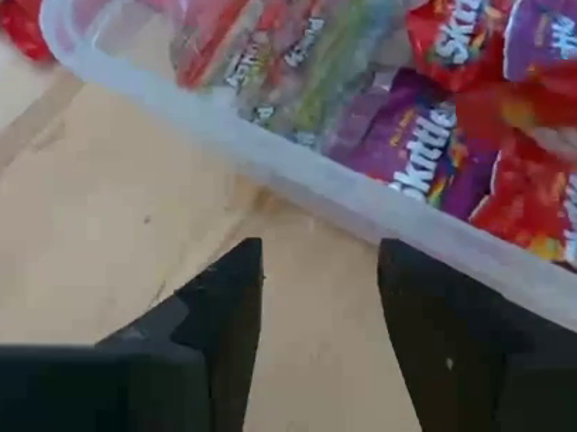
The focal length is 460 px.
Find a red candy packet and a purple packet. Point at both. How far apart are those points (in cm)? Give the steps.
Red candy packet: at (476, 28), depth ≈ 17.1 cm
Purple packet: at (412, 154), depth ≈ 16.9 cm
Gap in the image plane ≈ 5.4 cm
Depth gap = 17.1 − 16.9 = 0.2 cm
Distance = √(gap in the image plane² + depth gap²) = √(5.4² + 0.2²) = 5.4 cm
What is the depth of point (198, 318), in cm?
6.5
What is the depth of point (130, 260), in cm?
17.5
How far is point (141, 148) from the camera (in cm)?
19.5
